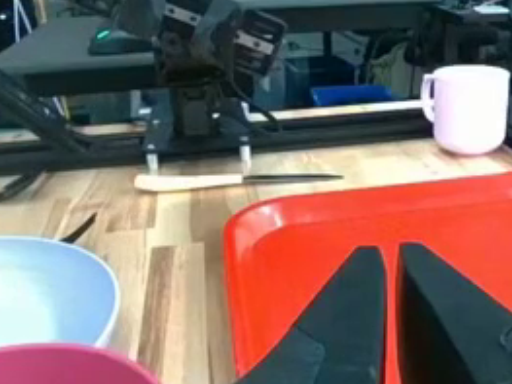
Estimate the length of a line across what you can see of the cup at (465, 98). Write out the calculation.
True size ≈ 10.2 cm
Edges: (465, 65), (465, 153)
Apparent size = 153 - 65 = 88 px
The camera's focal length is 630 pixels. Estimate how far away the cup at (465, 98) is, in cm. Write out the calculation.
Depth = focal length · true size / apparent size = 630 · 10.2 / 88 = 73.0 cm
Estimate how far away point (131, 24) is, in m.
0.56
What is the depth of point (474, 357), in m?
0.07
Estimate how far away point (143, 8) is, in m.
0.55
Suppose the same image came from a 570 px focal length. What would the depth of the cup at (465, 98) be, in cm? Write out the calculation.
Depth = focal length · true size / apparent size = 570 · 10.2 / 88 = 66.1 cm
